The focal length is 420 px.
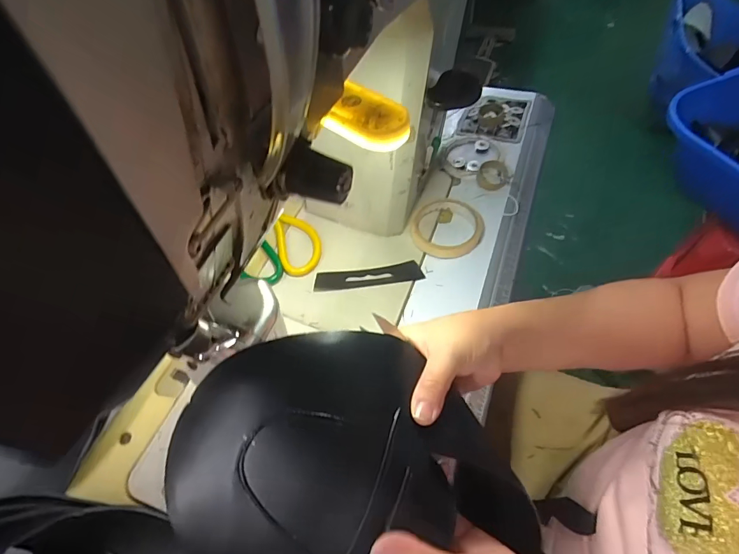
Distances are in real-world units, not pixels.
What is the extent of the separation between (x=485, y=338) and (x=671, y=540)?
0.487 feet

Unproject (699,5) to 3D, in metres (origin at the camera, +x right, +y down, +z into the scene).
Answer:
(1.105, -0.909, 1.415)

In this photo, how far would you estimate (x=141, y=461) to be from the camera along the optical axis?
395mm

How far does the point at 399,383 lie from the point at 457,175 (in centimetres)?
39.8

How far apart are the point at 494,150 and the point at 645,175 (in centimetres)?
144.1

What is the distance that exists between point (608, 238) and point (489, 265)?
1093 mm

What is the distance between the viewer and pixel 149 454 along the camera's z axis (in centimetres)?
39.7

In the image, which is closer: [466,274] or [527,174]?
[466,274]

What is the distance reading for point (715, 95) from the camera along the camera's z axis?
77.9 centimetres

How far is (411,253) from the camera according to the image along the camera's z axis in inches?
20.77

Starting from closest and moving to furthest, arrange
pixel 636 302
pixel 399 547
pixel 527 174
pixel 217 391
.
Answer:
1. pixel 399 547
2. pixel 217 391
3. pixel 636 302
4. pixel 527 174

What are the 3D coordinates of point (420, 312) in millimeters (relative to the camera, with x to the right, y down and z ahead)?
(58, 40, 481)

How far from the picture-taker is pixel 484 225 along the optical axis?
0.544 metres

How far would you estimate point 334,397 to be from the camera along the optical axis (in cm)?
27.4

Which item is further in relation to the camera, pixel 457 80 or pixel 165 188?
pixel 457 80

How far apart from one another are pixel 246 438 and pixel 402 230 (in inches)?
13.65

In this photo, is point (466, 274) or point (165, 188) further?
point (466, 274)

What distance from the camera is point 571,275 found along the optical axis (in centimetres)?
146.7

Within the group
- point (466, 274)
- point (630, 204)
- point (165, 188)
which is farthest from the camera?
point (630, 204)

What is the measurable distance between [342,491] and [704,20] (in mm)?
1940

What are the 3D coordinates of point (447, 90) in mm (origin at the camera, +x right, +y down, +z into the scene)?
(69, -165, 374)

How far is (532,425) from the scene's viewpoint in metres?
0.522

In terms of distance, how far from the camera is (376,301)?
49.5cm
